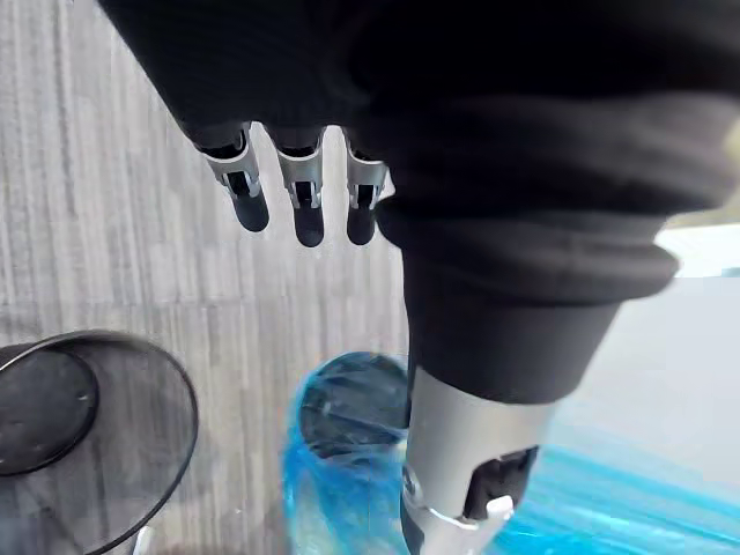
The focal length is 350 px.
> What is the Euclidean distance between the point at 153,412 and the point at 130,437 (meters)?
0.04 metres.
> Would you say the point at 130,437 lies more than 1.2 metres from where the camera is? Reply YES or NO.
NO.
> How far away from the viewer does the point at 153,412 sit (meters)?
0.53 metres.
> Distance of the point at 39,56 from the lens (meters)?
0.43 metres.
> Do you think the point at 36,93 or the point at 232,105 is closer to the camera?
The point at 232,105.
